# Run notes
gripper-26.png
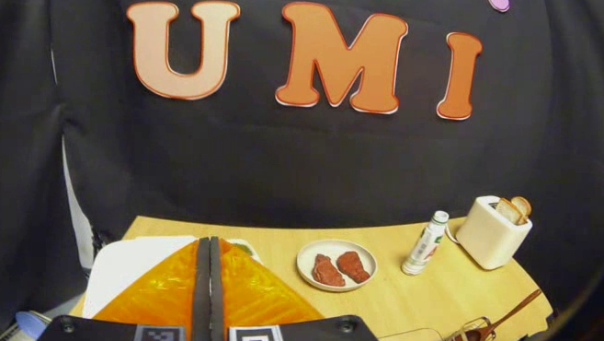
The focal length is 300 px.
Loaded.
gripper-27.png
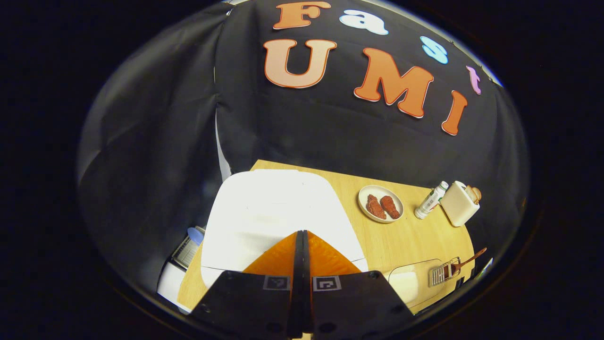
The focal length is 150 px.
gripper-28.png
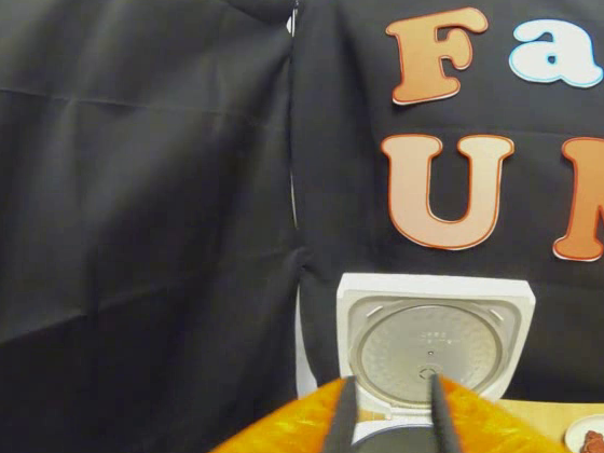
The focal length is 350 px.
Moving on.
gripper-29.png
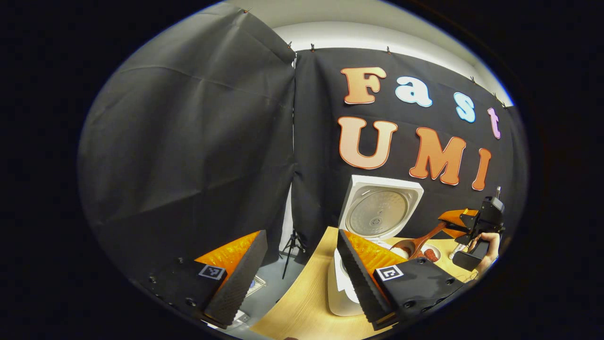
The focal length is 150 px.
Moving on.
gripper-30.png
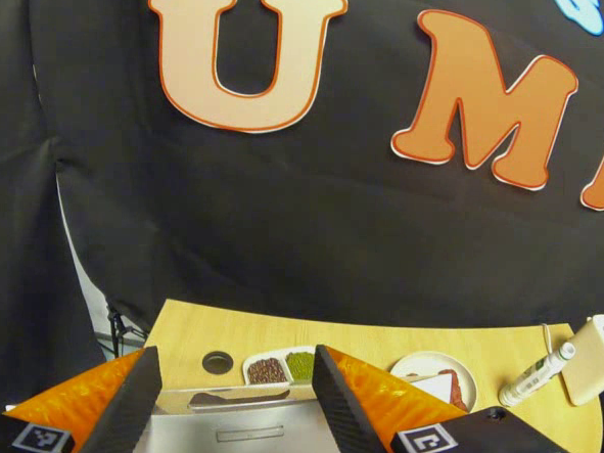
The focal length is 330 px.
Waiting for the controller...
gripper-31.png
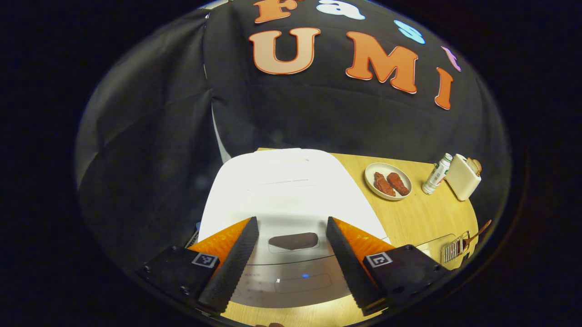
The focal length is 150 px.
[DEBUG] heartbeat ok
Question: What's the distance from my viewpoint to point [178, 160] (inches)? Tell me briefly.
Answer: About 21.2 inches.

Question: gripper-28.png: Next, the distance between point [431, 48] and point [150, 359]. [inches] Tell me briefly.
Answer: Best guess: 41.6 inches.

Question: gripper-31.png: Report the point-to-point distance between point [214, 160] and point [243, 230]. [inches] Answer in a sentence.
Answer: They're about 33.8 inches apart.

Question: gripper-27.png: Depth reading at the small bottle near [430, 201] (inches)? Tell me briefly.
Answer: Somewhere near 16.6 inches.

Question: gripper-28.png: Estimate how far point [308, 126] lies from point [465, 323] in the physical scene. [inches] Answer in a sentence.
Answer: That's roughly 32.6 inches.

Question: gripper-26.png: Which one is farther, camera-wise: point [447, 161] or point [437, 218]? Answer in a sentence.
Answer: Point [447, 161] is more distant.

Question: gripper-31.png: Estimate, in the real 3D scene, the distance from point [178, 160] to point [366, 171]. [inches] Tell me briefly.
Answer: Straight line: 32.2 inches.

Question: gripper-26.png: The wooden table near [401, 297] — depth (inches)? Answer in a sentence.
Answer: The camera is 25.0 inches from the wooden table near [401, 297].

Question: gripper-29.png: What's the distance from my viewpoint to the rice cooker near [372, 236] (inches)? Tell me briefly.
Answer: 17.2 inches.

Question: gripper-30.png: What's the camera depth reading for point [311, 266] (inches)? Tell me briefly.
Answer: 27.1 inches from the camera.

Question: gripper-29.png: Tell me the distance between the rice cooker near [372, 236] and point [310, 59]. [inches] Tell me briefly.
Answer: Roughly 49.7 inches.

